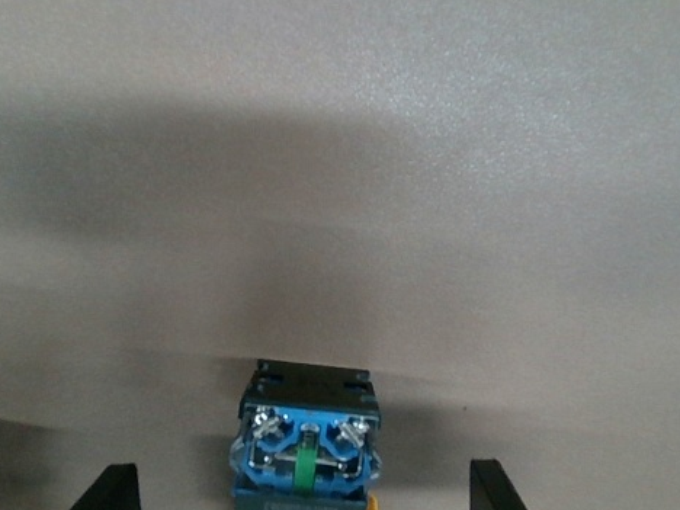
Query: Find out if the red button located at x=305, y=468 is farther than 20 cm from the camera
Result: no
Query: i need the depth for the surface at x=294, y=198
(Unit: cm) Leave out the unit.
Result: 15.0
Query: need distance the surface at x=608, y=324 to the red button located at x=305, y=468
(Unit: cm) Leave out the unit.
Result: 9.4
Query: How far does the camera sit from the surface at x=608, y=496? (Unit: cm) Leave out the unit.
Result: 17.2
